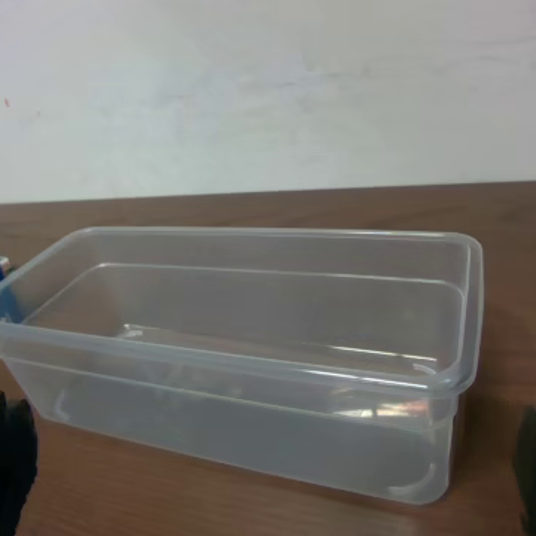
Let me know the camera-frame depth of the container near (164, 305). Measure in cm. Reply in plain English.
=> Estimated at 40.4 centimeters.
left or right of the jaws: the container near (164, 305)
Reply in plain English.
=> My answer: left.
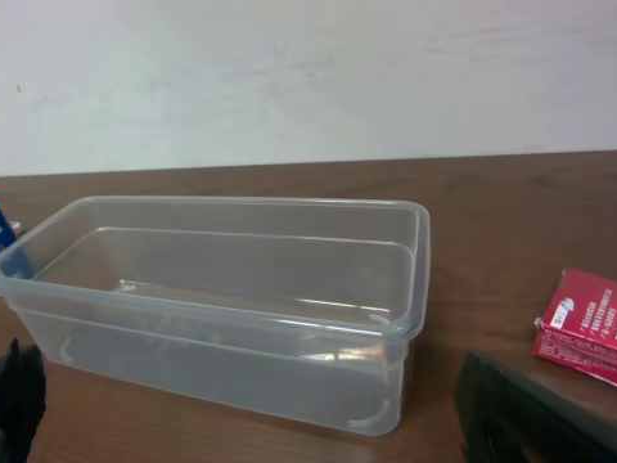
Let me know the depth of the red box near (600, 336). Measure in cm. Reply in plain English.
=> Estimated at 24.6 centimeters.
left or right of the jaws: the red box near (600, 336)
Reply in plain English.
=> My answer: right.
